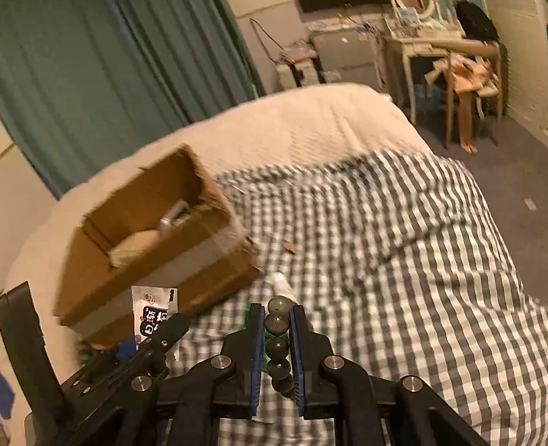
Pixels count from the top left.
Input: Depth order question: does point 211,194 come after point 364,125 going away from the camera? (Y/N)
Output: N
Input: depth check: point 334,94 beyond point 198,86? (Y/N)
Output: N
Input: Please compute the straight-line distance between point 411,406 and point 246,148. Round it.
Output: 60 cm
